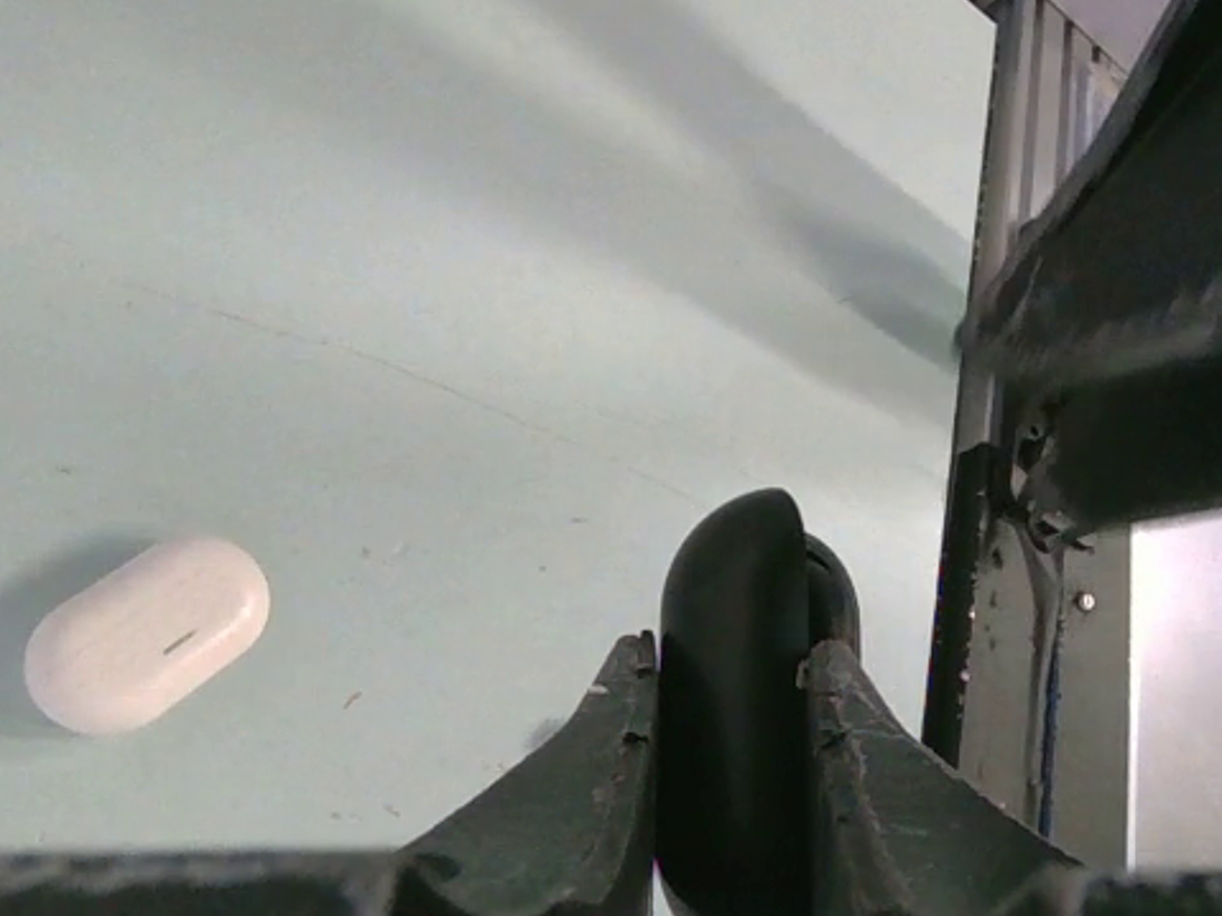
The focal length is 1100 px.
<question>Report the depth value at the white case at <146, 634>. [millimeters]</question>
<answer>Approximately 301mm.</answer>
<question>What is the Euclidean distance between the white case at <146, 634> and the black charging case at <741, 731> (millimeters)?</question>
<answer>The distance is about 237mm.</answer>
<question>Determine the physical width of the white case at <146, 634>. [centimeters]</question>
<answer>3.9cm</answer>
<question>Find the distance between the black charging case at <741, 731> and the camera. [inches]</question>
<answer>Close to 5.2in.</answer>
